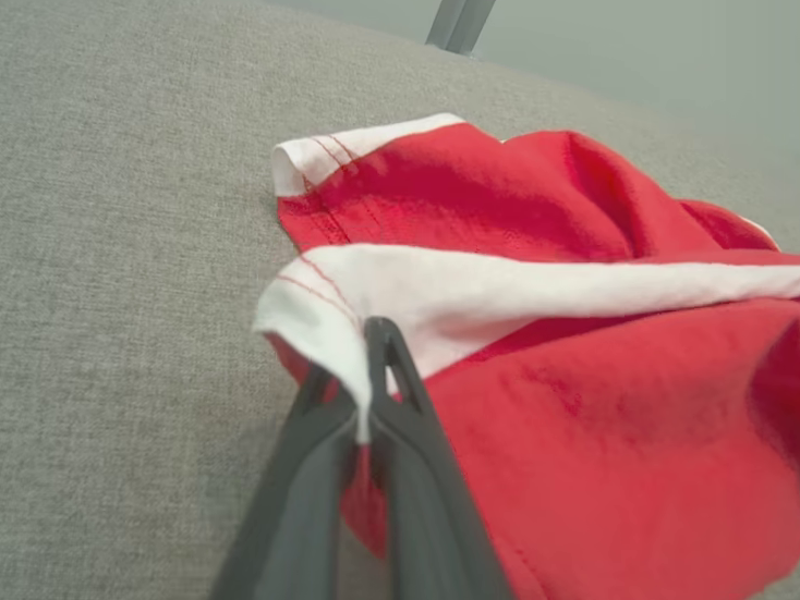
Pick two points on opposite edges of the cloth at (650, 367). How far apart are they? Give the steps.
Real size ≈ 17.9 cm
Edges: (534, 134), (761, 588)
Apparent size = √((761 - 534)² + (588 - 134)²) = 508 px
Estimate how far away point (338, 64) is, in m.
0.283
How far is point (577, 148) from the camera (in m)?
0.224
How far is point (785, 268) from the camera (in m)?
0.174
